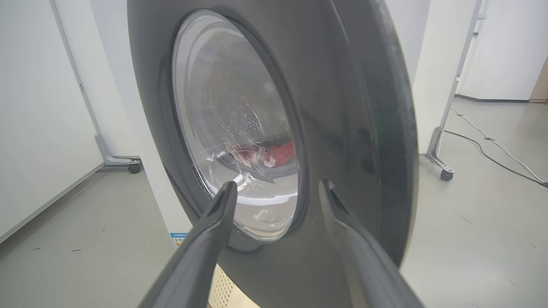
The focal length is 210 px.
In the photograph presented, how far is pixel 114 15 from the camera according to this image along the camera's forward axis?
0.312 m

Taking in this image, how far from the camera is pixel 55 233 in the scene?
0.628m

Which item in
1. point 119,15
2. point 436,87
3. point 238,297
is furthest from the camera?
point 436,87

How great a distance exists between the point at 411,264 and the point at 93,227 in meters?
1.062

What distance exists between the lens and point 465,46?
2.864ft

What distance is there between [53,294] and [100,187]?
470 mm

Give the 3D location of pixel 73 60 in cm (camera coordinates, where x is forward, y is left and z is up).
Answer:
(81.9, 82.2, 41.7)

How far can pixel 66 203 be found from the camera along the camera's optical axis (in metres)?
0.741

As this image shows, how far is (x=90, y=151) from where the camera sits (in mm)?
961

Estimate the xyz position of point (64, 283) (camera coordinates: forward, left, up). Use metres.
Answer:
(0.505, 0.539, -0.313)

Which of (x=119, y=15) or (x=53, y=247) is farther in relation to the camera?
(x=53, y=247)

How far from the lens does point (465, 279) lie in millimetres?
649

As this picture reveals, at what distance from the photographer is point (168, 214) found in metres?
0.512

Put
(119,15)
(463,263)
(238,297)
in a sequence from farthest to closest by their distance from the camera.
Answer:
1. (463,263)
2. (238,297)
3. (119,15)

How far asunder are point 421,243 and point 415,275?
0.172 metres

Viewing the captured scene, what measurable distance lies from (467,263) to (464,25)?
0.942 metres

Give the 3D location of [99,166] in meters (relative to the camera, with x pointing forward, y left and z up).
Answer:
(1.002, 0.853, -0.019)

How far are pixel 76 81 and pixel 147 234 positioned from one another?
733mm

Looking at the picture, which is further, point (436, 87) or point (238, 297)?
point (436, 87)

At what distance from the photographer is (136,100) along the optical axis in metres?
0.363

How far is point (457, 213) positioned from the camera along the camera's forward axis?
3.133 feet

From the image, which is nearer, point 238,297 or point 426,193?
point 238,297

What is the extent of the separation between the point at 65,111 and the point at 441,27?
62.35 inches
